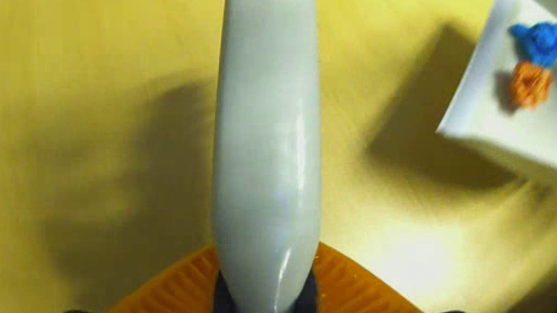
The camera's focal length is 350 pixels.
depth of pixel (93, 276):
8.5 in
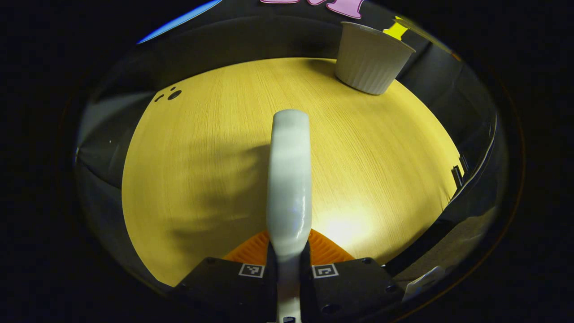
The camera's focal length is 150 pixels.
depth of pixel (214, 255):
5.9 in
